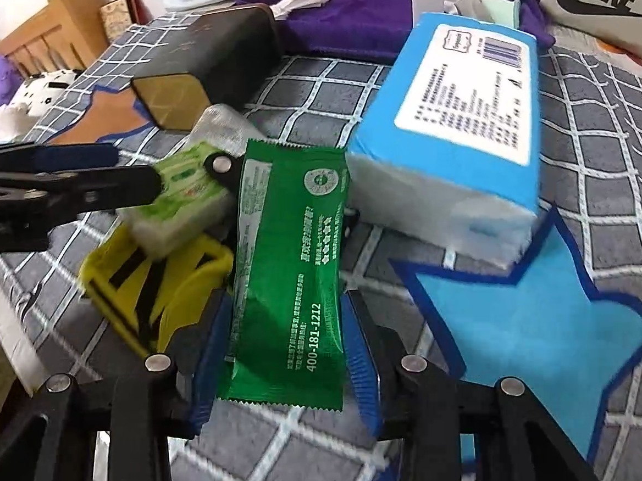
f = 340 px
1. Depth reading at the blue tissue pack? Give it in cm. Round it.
13
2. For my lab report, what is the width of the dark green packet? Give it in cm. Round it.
4
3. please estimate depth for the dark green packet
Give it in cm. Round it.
11
